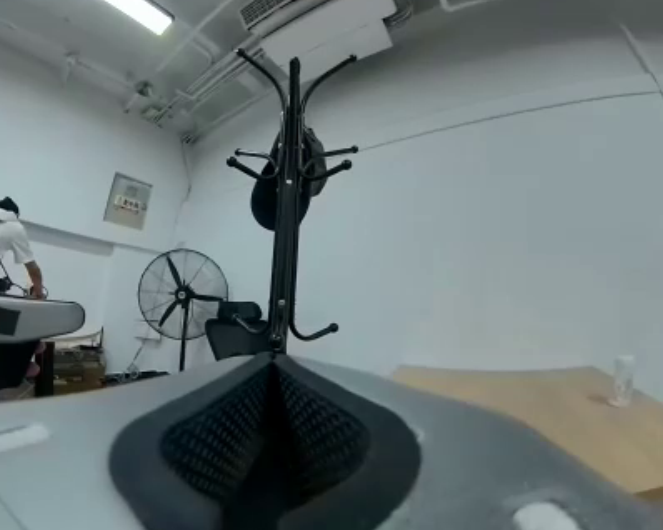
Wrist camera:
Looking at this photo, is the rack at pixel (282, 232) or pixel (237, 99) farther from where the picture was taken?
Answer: pixel (237, 99)
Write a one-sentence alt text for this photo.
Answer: A low-angle view of a white-walled room with a black coat stand, a standing fan, and a wooden tabletop.
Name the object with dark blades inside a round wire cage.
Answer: A standing fan
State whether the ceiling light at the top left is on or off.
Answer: On
